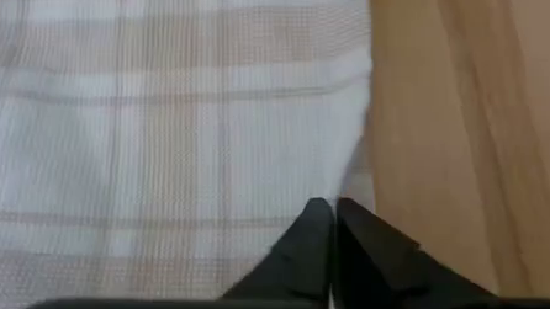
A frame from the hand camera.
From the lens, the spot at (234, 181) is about 121 millimeters away.
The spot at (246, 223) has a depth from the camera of 118 millimeters.
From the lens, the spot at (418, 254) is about 71 millimeters away.
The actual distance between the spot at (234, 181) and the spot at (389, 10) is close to 74 millimeters.
